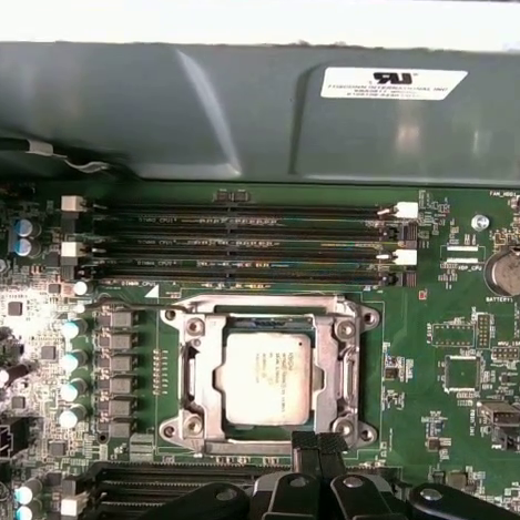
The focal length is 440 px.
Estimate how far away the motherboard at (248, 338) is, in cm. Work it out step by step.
True size ~ 14.0 cm
Opposite edges: (248, 184), (248, 485)
Size in the image = 485 - 184 = 301 px
Depth = focal length * true size / size in the image = 440 * 14.0 / 301 = 20.5 cm
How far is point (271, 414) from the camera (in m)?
0.20
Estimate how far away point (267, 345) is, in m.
0.20
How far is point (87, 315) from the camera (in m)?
0.21
